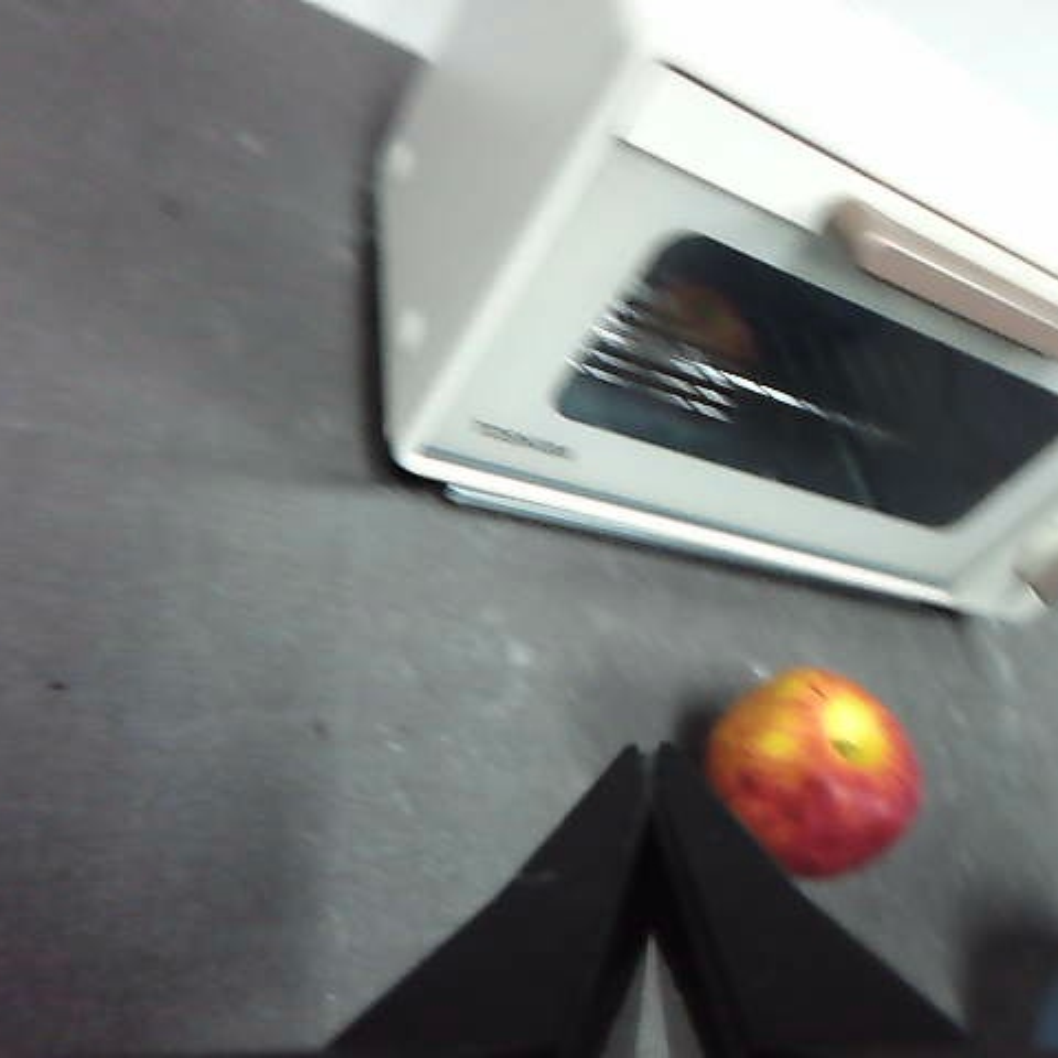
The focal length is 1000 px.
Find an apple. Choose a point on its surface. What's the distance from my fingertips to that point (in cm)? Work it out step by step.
Where the fingertips would meet: pixel (659, 770), depth: about 12.3 cm
Apple: pixel (812, 768), depth: about 34.6 cm
Forward = object depth - fingertip depth = 34.6 - 12.3 = 22.3 cm
Right of the fingertips: about 5.5 cm
Down from the fingertips: about 5.3 cm
Straight-line distance = sqrt(forward^2 + right^2 + down^2) = sqrt(22.3^2 + 5.5^2 + 5.3^2) = 23.6 cm
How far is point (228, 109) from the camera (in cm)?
51.4
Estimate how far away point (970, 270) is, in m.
0.335
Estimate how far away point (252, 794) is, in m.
0.295
